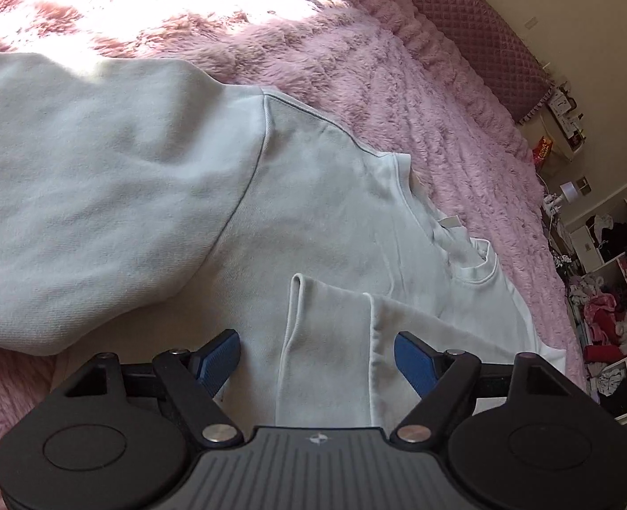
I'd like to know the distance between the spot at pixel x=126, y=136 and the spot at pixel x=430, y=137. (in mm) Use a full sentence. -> The distance separating the spot at pixel x=126, y=136 and the spot at pixel x=430, y=137 is roughly 527mm.
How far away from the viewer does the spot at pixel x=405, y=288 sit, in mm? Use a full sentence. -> The z-distance from the camera to the spot at pixel x=405, y=288 is 252mm.
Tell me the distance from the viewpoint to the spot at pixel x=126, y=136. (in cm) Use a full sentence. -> In this image, the depth of the spot at pixel x=126, y=136 is roughly 15.7cm.
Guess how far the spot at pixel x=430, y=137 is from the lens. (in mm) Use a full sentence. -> The estimated depth of the spot at pixel x=430, y=137 from the camera is 552mm.
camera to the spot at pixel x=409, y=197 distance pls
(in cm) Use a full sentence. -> The depth of the spot at pixel x=409, y=197 is 33.2cm.
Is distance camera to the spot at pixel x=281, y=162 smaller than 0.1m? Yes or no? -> no
